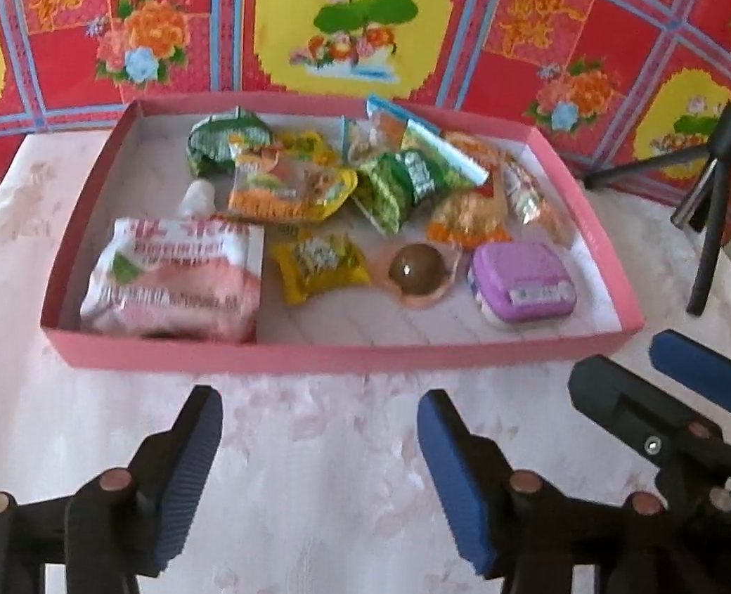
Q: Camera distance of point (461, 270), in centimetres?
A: 23 centimeters or so.
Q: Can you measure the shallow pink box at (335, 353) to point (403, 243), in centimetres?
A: The distance is about 9 centimeters.
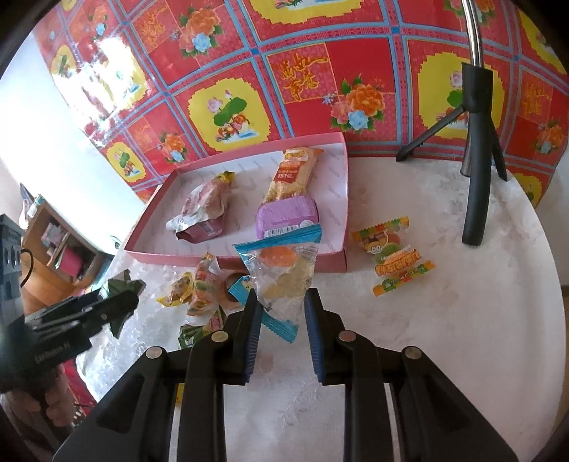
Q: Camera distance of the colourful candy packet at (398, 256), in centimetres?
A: 14 centimeters or so.
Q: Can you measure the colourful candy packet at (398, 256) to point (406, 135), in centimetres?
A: The distance is about 16 centimeters.
